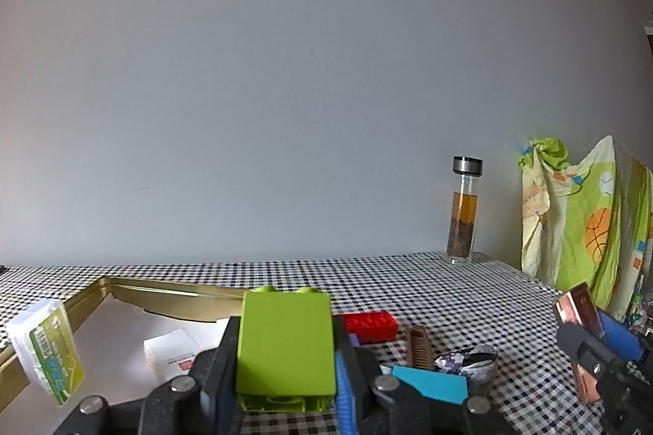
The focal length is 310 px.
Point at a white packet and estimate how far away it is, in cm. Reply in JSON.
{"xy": [173, 351], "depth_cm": 23.1}
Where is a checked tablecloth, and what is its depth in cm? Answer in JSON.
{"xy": [471, 301], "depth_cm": 39.5}
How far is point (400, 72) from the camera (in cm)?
50.0
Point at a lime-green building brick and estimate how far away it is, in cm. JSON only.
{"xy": [286, 346], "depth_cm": 9.5}
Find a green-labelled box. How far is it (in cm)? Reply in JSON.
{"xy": [47, 357], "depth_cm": 16.3}
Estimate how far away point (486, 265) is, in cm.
54.6
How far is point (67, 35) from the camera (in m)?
0.374
